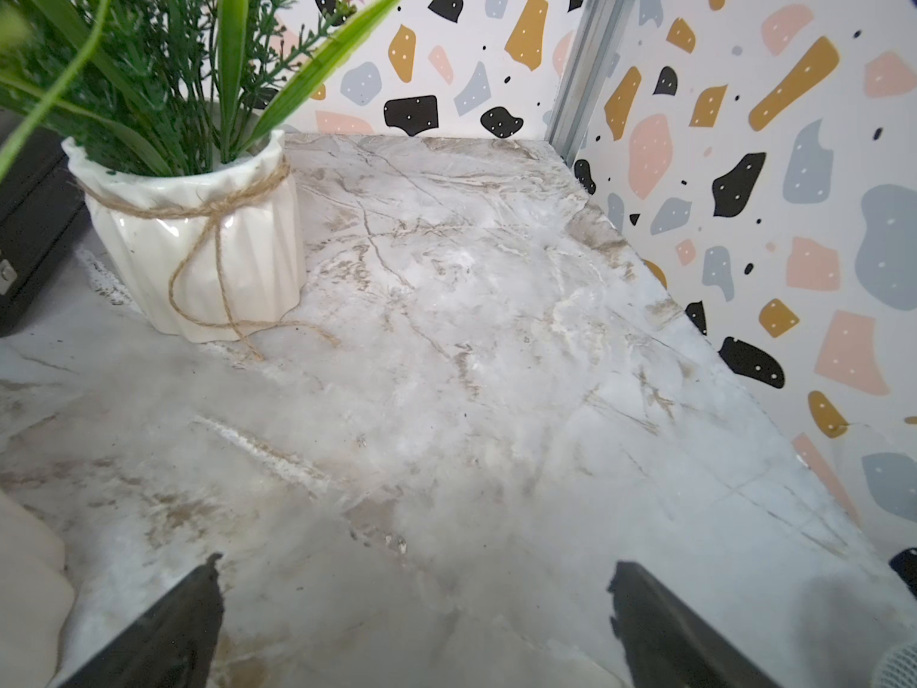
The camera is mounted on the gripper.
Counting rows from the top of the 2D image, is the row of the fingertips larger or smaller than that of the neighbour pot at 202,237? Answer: The row number is larger for the fingertips.
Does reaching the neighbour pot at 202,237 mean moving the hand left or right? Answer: That's left.
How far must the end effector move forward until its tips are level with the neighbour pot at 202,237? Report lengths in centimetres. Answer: Around 10.7 cm forward.
